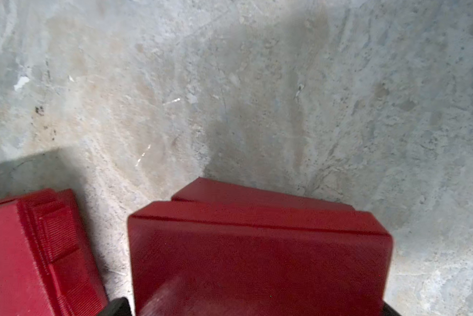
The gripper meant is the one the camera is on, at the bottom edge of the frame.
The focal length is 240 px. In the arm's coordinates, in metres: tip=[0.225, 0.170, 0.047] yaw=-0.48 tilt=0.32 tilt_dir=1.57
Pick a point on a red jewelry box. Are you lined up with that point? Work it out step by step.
Red jewelry box: at (264, 299)
Spot straight below the gripper: (242, 312)
Error right in the picture ≈ 0.008 m
Error up in the picture ≈ 0.019 m
Picture right, in the arm's axes = (cos(yaw), sin(yaw)) = (cos(-0.48), sin(-0.48)) = (0.887, -0.462)
Picture up, in the arm's axes = (-sin(yaw), cos(yaw)) = (0.462, 0.887)
Move = error right × picture right + error up × picture up = 0.008 × (0.887, -0.462) + 0.019 × (0.462, 0.887) = (0.016, 0.013) m
Target = tip + move = (0.225, 0.170) + (0.016, 0.013) = (0.241, 0.183) m
Distance to move = √(0.016² + 0.013²) = 0.021 m
Lined up (within 0.02 m)? 0.021 ≥ 0.02, so no
